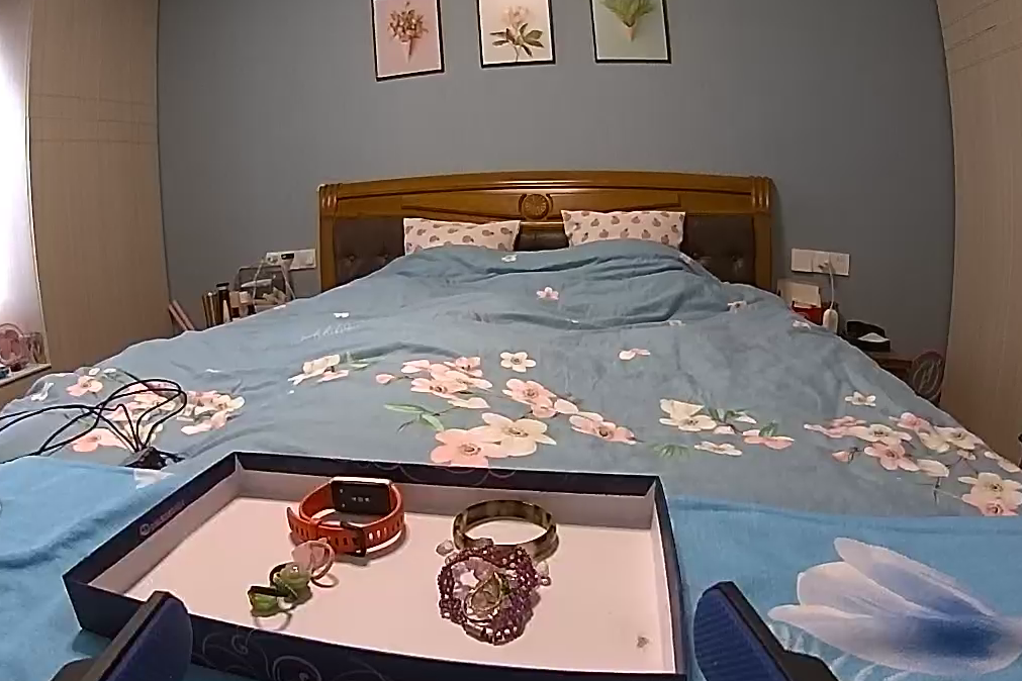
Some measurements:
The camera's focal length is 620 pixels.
[request] Confirm or deny: the orange watch at (365, 497) is wider than 17 centimeters. (yes/no)
[reply] no
